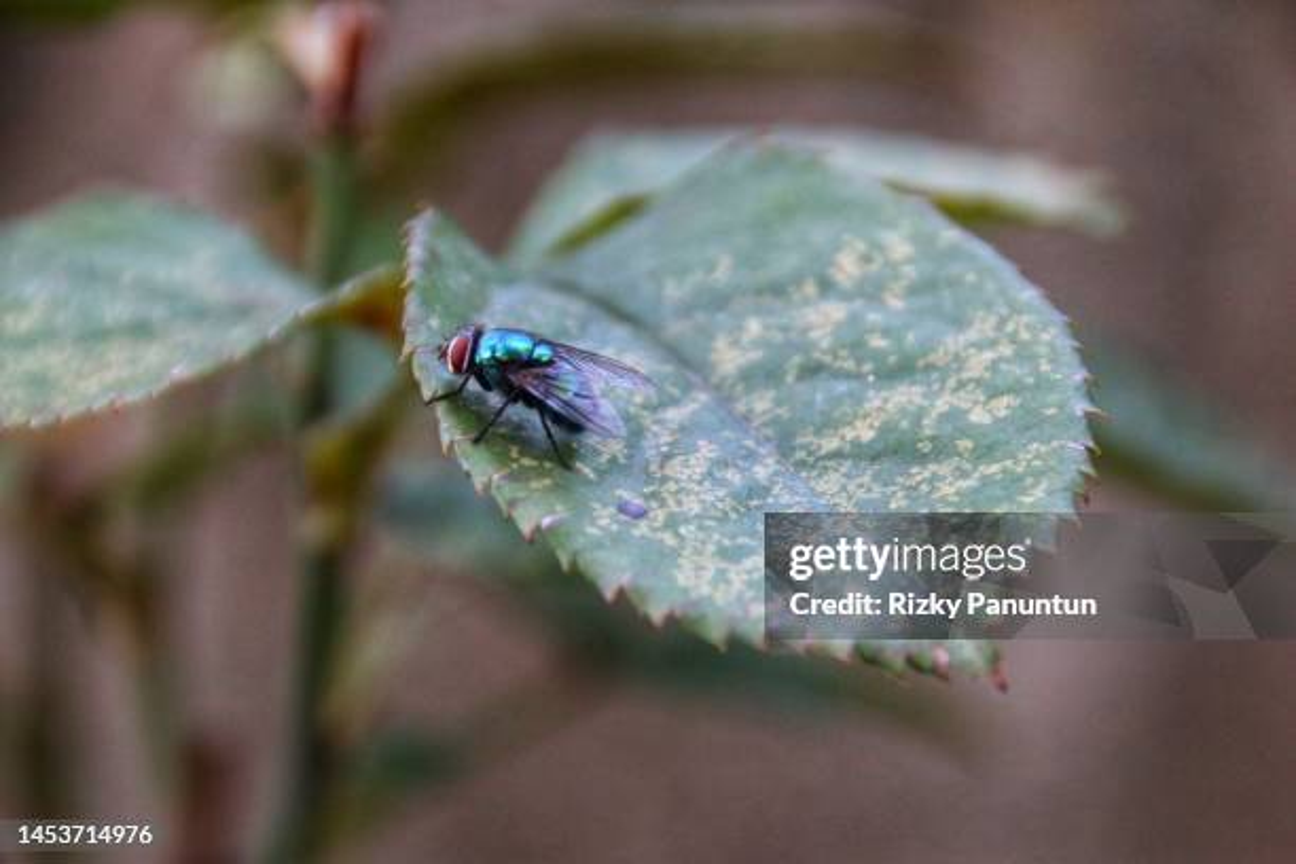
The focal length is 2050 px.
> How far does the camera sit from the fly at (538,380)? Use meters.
The picture puts the fly at (538,380) at a depth of 0.097m.
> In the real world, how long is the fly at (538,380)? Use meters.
In real life, the fly at (538,380) is about 0.010m long.
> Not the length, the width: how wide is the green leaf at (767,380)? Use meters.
Side to side, the width of the green leaf at (767,380) is about 0.030m.
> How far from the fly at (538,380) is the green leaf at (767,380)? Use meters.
The fly at (538,380) lies at a distance from the green leaf at (767,380) of about 0.011m.
